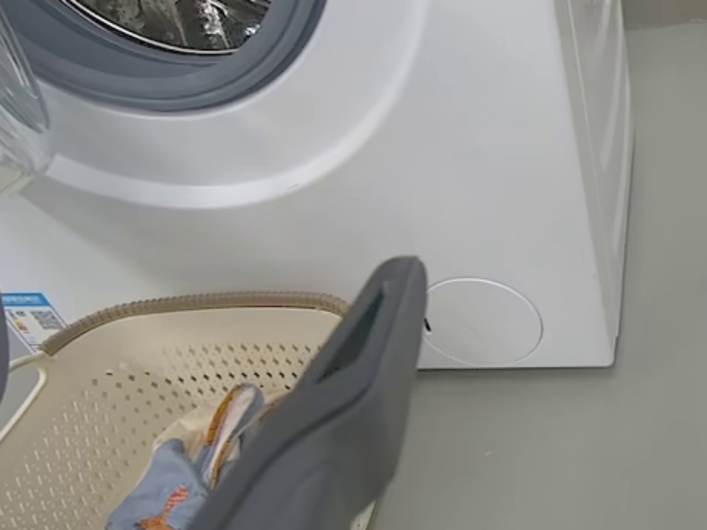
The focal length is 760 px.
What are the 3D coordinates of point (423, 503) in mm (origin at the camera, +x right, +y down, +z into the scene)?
(57, 183, 624)

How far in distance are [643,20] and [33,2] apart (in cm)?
87.3

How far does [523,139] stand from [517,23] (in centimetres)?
8.5

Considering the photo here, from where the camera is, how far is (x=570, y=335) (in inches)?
24.27

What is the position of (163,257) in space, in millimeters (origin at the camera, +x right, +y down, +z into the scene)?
(-151, -9, 695)

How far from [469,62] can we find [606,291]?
0.225m

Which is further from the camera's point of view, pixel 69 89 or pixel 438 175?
pixel 69 89

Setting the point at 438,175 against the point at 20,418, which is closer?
the point at 438,175

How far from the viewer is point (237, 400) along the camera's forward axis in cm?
63.9

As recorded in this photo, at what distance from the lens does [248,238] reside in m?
0.651

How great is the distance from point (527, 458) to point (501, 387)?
7.9 centimetres

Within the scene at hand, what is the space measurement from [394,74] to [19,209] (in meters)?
0.357

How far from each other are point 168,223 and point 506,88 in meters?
0.313

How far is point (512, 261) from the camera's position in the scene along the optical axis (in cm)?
58.2

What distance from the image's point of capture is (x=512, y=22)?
1.460ft

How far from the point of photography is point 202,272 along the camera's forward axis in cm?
69.5

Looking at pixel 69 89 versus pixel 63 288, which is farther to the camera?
pixel 63 288

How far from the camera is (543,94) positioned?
47.1 centimetres

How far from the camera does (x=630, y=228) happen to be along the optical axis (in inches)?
30.86

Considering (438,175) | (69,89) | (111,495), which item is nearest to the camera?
(438,175)

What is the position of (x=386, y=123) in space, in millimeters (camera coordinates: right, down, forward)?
(22, -96, 529)

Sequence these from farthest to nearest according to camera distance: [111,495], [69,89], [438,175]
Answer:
[111,495], [69,89], [438,175]

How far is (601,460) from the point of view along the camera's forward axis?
1.937 ft
